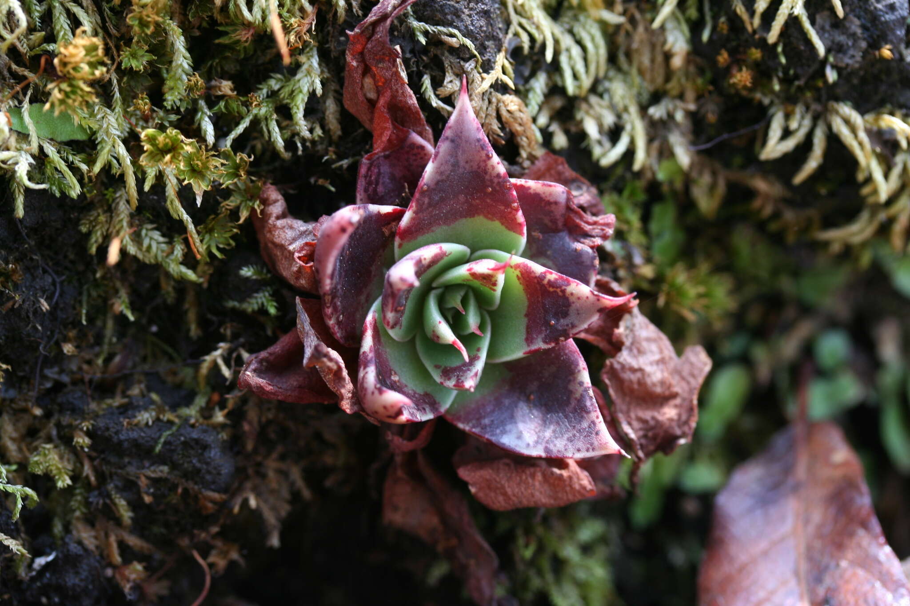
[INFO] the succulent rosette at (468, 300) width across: 0.055 metres.
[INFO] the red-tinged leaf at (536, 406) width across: 0.015 metres.
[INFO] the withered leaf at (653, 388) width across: 0.016 metres.
